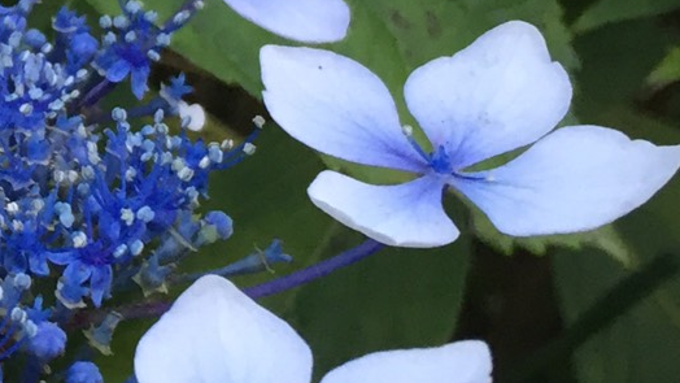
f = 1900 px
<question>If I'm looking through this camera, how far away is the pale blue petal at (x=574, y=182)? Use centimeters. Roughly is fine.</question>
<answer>16 cm, roughly.</answer>
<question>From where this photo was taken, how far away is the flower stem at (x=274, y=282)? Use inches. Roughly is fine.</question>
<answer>6 in or so.</answer>
